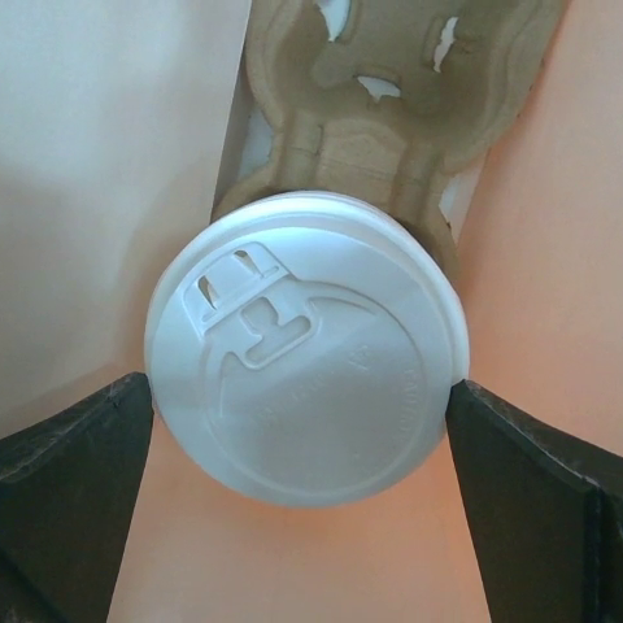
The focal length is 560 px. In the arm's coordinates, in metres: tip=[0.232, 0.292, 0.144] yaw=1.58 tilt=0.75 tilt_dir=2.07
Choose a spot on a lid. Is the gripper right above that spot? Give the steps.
Lid: pixel (305, 356)
Spot straight below the gripper: (297, 386)
Gap right in the image ≈ -0.005 m
Gap up in the image ≈ 0.017 m
Image right, in the arm's axes = (cos(yaw), sin(yaw)) = (cos(1.58), sin(1.58)) = (-0.009, 1.000)
Image up, in the arm's axes = (-sin(yaw), cos(yaw)) = (-1.000, -0.009)
Move = gap right × image right + gap up × image up = -0.005 × (-0.009, 1.000) + 0.017 × (-1.000, -0.009) = (-0.017, -0.005) m
Target = tip + move = (0.232, 0.292) + (-0.017, -0.005) = (0.215, 0.287) m
Distance to move = √((-0.017)² + (-0.005)²) = 0.018 m
Lined up (within 0.02 m)? 0.018 < 0.02, so yes
